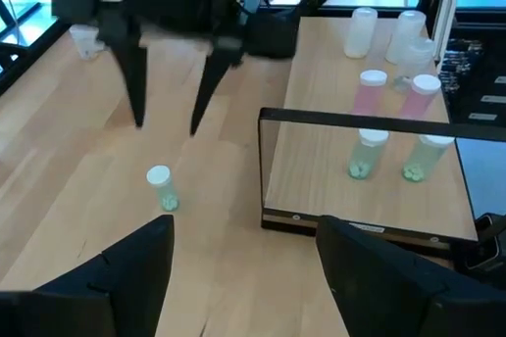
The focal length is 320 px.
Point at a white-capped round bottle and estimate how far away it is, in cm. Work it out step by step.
Position in the image: (357, 44)
Endpoints: (348, 29), (371, 35)
Span in the image = √((371 - 348)² + (35 - 29)²) = 24 px
Physical span ≈ 3.5 cm
Distance from the camera = focal length × physical span / span in the image = 320 × 3.5 / 24 = 46.7 cm
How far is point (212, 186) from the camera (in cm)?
41.4
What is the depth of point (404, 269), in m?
0.067
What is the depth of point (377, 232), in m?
0.313
